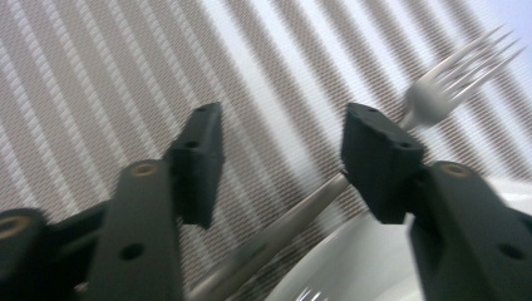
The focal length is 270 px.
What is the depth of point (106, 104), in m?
0.121
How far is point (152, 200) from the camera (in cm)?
6.5
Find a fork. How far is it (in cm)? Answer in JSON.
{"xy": [453, 79], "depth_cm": 14.6}
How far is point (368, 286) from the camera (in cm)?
11.7
